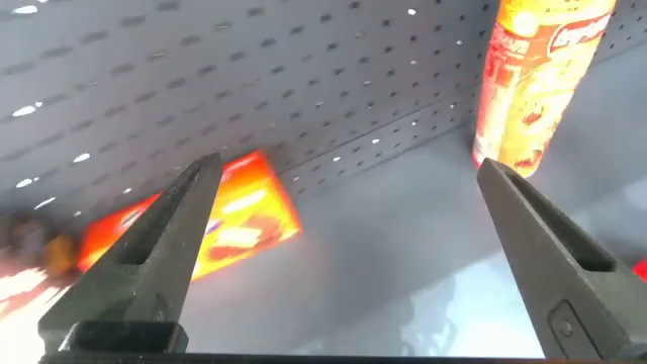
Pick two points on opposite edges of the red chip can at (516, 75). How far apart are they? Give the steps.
Physical size ≈ 7.2 cm
Endpoints: (484, 67), (574, 90)
Size in the image = √((574 − 484)² + (90 − 67)²) = 93 px
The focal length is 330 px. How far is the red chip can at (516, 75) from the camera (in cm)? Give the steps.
Distance = focal length × physical size ÷ size in the image = 330 × 7.2 ÷ 93 = 25.5 cm
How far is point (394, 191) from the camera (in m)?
0.380
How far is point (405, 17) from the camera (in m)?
0.290
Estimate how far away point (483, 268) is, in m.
0.309
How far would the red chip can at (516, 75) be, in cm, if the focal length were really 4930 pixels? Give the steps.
Distance = focal length × physical size ÷ size in the image = 4930 × 7.2 ÷ 93 = 381.7 cm
